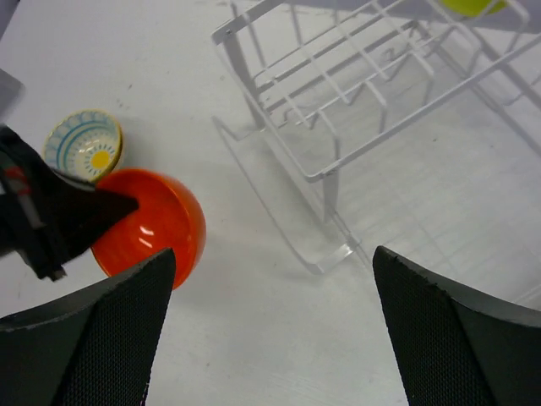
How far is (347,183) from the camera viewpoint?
480 millimetres

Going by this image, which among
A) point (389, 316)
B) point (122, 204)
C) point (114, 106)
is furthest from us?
point (114, 106)

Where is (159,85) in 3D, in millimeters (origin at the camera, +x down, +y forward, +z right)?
(-209, 564, -201)

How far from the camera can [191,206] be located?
0.913ft

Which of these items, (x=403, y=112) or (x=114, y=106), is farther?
(x=114, y=106)

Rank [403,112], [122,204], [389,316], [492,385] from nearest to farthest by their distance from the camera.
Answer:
1. [492,385]
2. [389,316]
3. [122,204]
4. [403,112]

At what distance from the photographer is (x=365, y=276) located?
1.465 ft

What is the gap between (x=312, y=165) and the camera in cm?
49.3

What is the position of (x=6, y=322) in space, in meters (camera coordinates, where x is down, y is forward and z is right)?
(0.025, 0.073, -0.060)

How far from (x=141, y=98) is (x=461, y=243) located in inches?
21.42

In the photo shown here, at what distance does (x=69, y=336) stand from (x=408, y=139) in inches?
19.30

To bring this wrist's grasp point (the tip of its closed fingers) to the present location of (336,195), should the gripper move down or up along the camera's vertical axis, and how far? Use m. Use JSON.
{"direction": "up", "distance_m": 0.036}

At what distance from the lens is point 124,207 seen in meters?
0.300

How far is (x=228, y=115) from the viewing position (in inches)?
20.95

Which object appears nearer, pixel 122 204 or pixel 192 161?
pixel 122 204

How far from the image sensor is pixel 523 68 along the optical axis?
482 mm

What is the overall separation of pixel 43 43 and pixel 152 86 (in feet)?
0.853

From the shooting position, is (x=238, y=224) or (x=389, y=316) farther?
(x=238, y=224)

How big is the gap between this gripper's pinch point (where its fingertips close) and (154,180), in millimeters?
184

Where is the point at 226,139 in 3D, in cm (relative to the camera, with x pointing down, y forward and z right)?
(-10.9, 52.3, -8.0)

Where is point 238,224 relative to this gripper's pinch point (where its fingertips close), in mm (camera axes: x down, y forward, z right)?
(6, 338, -55)

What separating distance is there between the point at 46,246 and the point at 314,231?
12.53 inches

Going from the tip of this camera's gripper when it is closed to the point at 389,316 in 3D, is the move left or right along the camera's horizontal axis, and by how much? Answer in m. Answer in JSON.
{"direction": "right", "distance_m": 0.045}

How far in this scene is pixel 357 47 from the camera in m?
0.526

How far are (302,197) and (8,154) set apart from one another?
344mm

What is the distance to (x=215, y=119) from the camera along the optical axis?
530 mm

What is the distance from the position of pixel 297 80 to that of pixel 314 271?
30.0 centimetres
